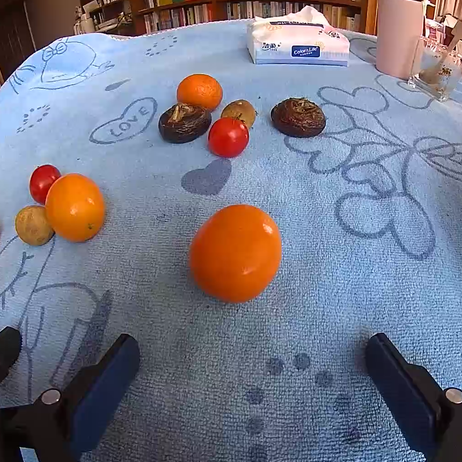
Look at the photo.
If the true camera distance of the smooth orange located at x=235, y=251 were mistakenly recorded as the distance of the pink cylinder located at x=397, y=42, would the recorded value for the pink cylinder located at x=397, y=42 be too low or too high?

too low

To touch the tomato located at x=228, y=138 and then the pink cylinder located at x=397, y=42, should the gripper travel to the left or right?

right

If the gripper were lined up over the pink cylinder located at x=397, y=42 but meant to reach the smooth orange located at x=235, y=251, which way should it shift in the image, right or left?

left

